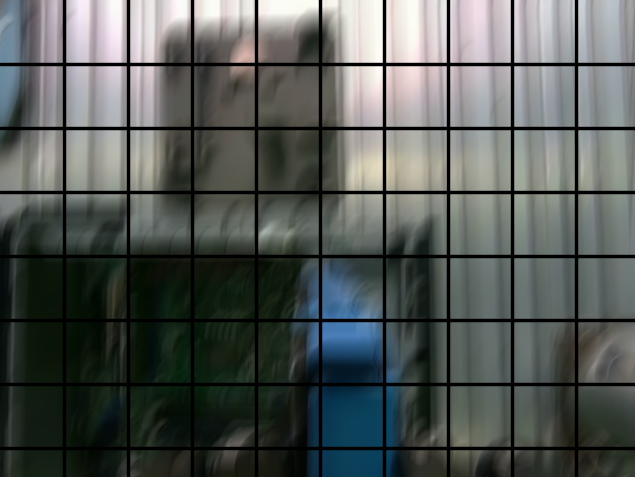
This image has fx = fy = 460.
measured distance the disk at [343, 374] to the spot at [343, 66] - 0.496 meters
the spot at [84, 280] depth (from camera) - 0.506 meters
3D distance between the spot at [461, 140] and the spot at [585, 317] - 0.251 meters
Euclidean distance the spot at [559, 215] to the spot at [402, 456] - 0.511 meters
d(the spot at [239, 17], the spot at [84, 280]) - 0.358 meters
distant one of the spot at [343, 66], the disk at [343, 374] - the spot at [343, 66]
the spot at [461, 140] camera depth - 0.545 meters
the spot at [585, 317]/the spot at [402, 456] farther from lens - the spot at [585, 317]
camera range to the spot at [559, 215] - 0.541 meters
